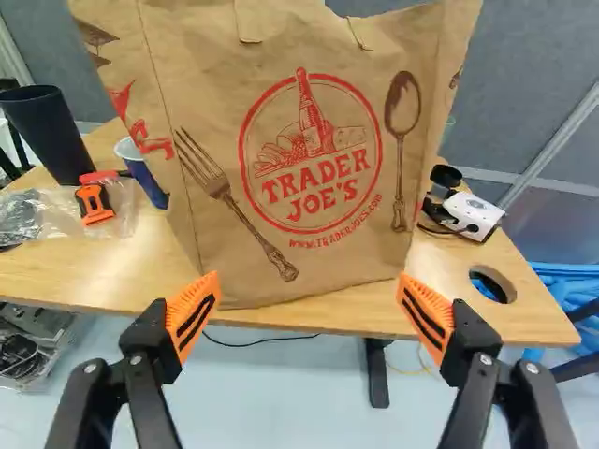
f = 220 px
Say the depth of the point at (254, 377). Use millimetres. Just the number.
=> 854
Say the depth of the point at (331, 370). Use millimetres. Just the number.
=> 896
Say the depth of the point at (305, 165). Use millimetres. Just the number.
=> 266
